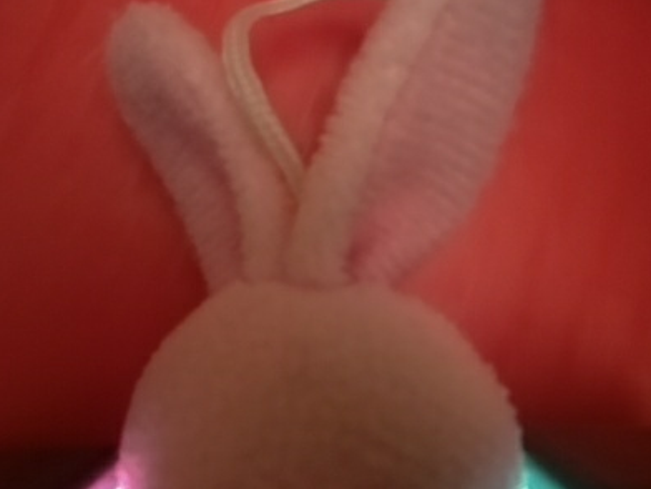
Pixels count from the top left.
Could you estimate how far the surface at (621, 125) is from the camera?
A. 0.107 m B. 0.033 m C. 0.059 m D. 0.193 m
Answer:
A.
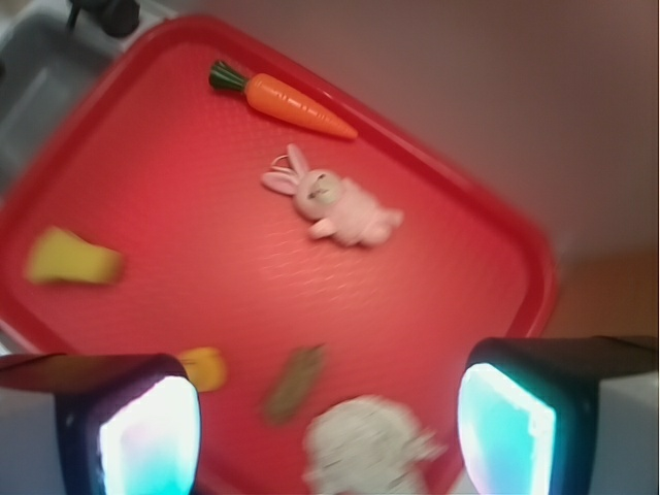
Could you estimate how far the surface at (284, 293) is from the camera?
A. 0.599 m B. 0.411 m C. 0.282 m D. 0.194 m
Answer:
C.
